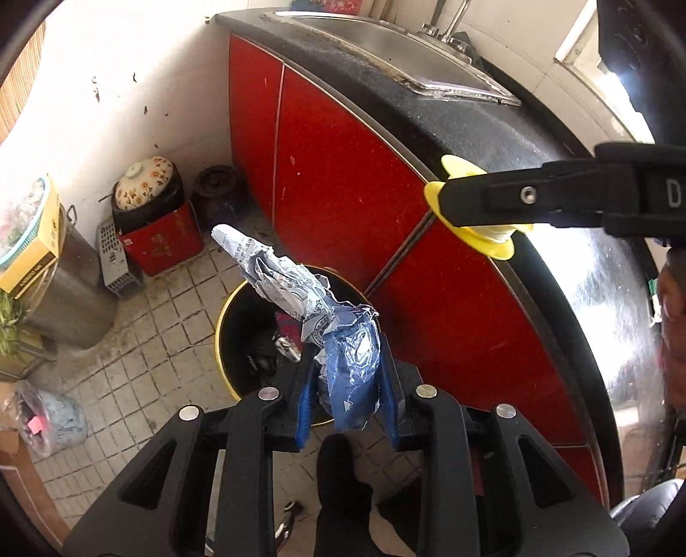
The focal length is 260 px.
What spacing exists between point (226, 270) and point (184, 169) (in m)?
0.427

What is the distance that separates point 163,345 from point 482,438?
0.938 metres

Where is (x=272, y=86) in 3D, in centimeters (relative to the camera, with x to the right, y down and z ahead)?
(-14.3, -38.7, 41.5)

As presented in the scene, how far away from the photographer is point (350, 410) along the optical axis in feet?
0.286

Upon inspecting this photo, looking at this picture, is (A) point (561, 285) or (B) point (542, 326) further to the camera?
(B) point (542, 326)

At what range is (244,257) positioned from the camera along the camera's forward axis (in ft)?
0.418

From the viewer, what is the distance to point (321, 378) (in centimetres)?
9.8

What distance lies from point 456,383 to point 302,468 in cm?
59.8

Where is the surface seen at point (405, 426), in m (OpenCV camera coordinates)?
(0.018, 0.043, 0.066)

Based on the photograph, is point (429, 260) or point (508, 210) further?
point (429, 260)

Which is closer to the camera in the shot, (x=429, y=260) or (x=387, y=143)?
(x=387, y=143)

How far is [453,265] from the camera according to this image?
28.6 centimetres

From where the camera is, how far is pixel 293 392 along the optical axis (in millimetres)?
79

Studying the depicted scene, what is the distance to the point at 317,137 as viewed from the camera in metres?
0.389

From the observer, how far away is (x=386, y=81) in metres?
0.234

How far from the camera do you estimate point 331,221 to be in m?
0.494

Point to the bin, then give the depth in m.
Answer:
(222,339), 0.341 m

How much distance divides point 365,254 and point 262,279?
13.44 inches
